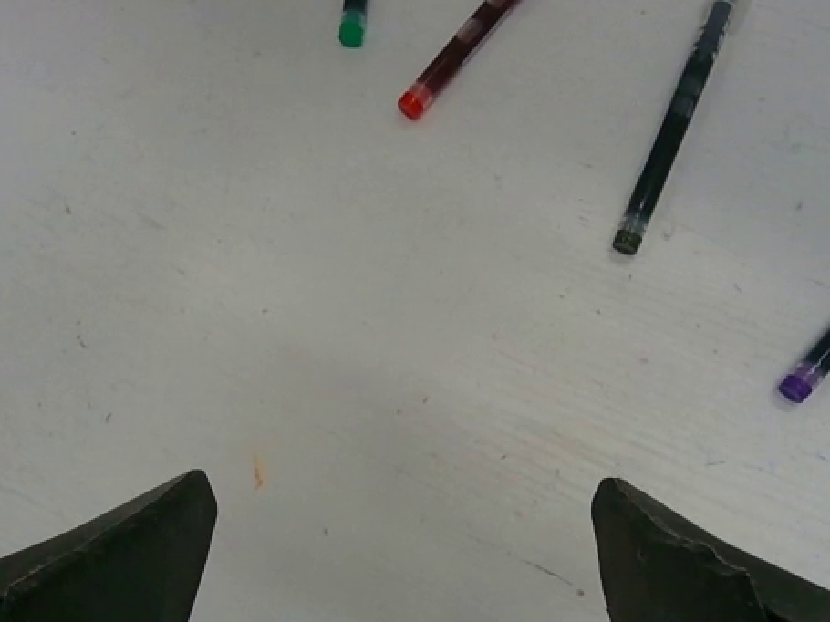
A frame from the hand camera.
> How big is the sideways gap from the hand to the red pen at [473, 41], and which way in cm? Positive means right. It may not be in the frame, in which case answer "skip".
2.1
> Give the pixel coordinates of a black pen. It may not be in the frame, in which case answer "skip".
[675, 115]
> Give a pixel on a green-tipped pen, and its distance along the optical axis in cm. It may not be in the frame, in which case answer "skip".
[358, 8], 28.1 centimetres
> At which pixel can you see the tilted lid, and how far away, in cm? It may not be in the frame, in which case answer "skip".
skip
